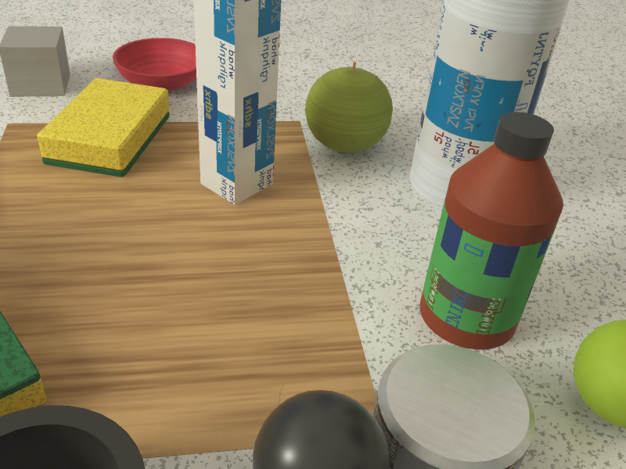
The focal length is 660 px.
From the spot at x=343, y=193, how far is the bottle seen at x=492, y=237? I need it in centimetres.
The bottle seen at x=492, y=237 lies at a distance from the spot at x=343, y=193 of about 20.4 centimeters.
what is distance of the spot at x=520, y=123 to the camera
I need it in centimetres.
The spot at x=520, y=123 is at a depth of 36.9 centimeters.
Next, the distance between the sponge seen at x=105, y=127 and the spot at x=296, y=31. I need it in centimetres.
The distance of the sponge seen at x=105, y=127 from the spot at x=296, y=31 is about 36.0 centimeters.
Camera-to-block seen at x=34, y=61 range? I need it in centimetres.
The depth of the block seen at x=34, y=61 is 63.4 centimeters.
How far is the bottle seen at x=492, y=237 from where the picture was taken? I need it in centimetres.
Relative to the camera, the bottle seen at x=492, y=237 sits at a depth of 37.8 centimeters.
